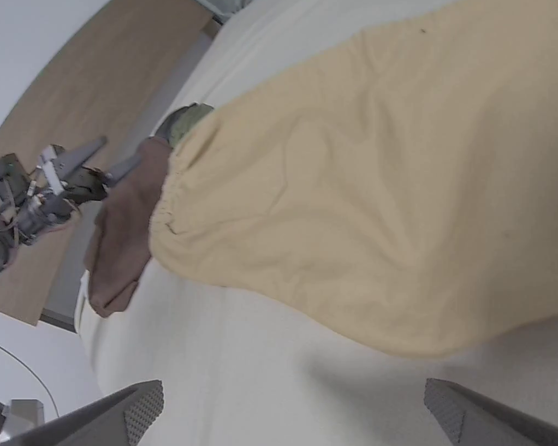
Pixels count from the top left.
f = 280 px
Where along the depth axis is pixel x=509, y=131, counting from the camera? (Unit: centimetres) Estimated at 12.9 centimetres.
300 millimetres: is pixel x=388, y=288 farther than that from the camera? No.
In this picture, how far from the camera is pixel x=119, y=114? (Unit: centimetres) I'd estimate 93.6 centimetres.
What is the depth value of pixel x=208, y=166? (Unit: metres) Close to 0.335 metres.
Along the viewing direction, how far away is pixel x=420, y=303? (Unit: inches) Close to 5.0 inches.
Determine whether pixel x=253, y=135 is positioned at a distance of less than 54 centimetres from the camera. Yes.
